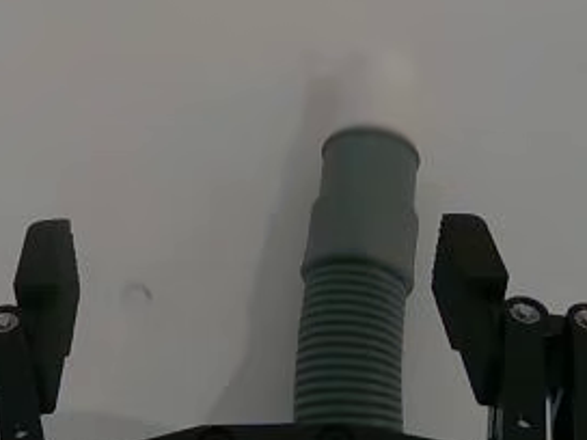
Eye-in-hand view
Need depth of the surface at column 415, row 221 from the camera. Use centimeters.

20.4 cm

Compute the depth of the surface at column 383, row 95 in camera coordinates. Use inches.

10.2 in

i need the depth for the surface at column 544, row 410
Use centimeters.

13.4 cm

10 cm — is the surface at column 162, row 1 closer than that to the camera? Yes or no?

no

